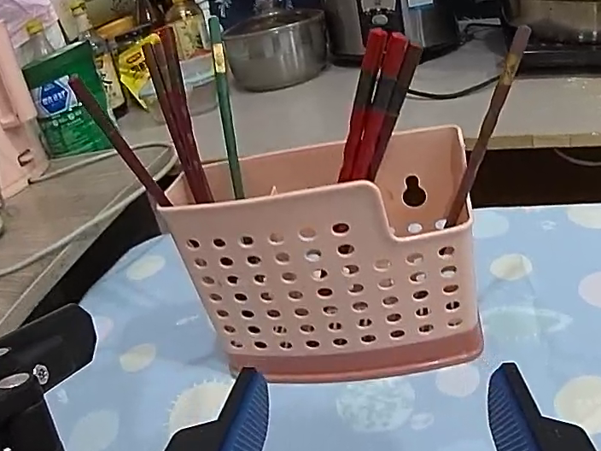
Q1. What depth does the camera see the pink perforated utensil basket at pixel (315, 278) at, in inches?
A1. 12.4

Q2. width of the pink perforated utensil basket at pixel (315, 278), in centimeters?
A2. 17.7

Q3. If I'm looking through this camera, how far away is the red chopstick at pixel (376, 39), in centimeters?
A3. 23.8

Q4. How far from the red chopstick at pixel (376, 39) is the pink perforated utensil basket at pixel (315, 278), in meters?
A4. 0.145

